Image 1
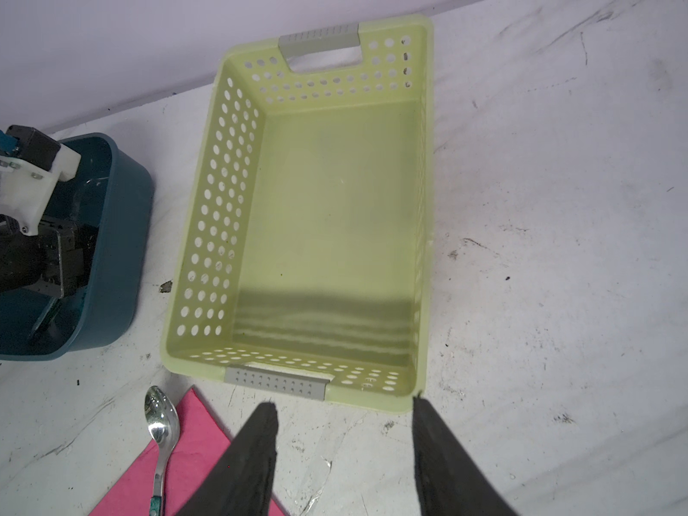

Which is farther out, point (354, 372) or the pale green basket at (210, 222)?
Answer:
the pale green basket at (210, 222)
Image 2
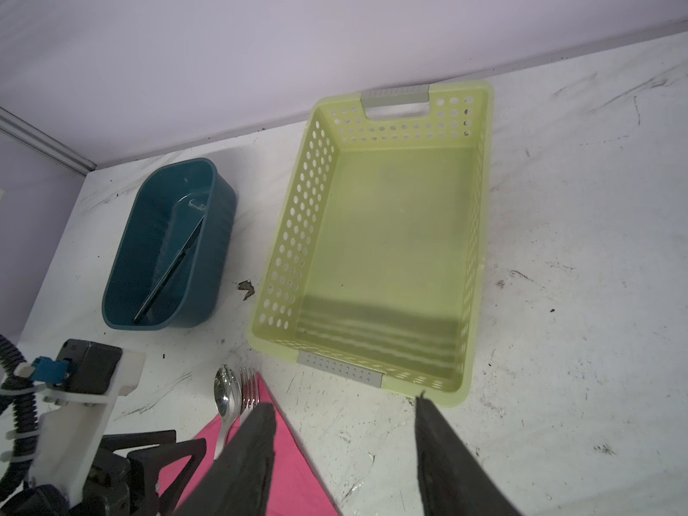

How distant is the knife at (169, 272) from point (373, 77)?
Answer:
43.1 cm
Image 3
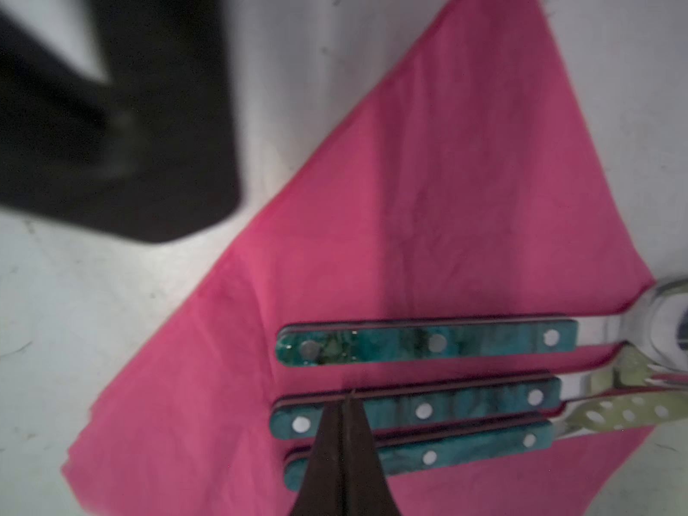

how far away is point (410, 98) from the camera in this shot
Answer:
8.6 cm
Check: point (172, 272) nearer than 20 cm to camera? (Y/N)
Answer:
Y
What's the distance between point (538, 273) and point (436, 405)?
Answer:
6.2 cm
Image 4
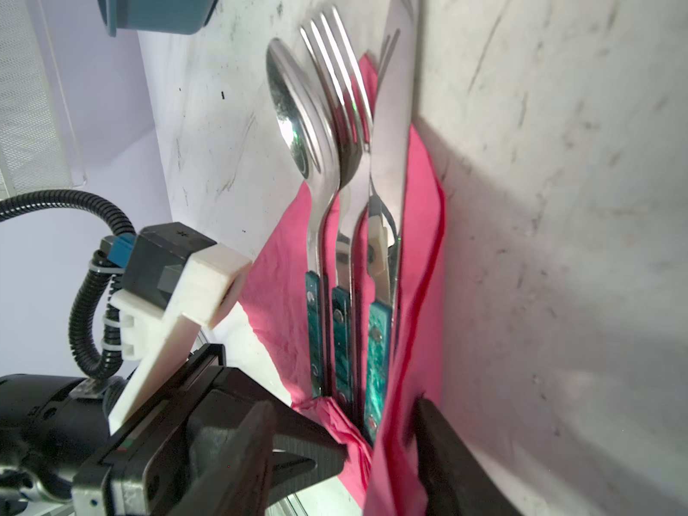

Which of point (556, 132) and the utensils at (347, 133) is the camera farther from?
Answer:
the utensils at (347, 133)
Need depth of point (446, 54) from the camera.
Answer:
8.5 cm
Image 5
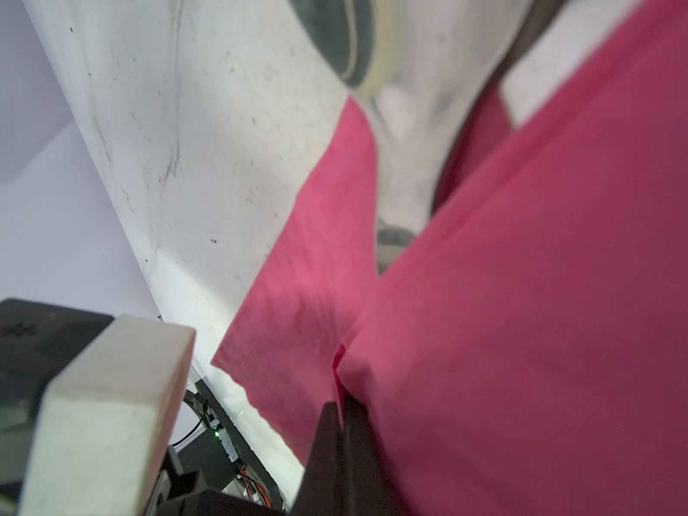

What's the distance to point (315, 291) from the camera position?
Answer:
8.7 cm
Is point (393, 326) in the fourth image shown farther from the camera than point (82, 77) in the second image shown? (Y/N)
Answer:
N
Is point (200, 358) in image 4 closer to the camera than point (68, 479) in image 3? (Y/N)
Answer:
N
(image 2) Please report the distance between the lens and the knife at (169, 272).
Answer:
45.7 cm
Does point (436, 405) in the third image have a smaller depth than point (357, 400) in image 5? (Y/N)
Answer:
N
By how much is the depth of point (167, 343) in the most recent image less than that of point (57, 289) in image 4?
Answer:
45.9 cm
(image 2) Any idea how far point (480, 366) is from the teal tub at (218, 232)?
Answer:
37.8 cm
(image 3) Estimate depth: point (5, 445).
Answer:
9.9 cm
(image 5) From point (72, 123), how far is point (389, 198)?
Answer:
56.0 cm
